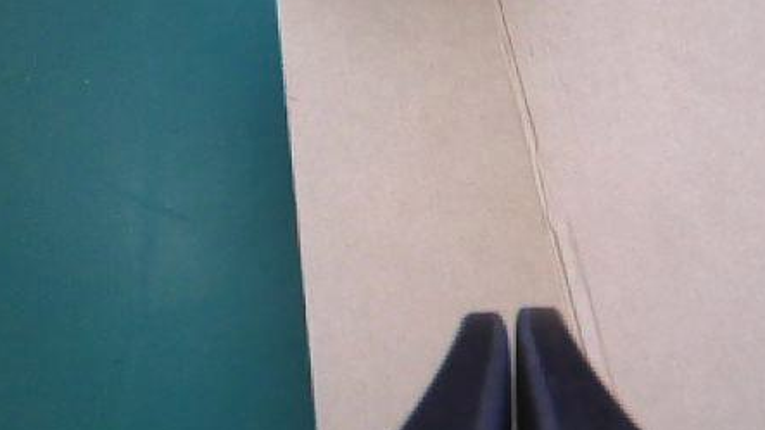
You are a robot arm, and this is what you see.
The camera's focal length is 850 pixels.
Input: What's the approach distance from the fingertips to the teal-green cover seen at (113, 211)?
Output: 23.9cm
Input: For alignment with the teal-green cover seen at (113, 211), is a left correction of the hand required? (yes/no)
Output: yes
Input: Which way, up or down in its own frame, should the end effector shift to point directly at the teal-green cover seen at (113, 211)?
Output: down
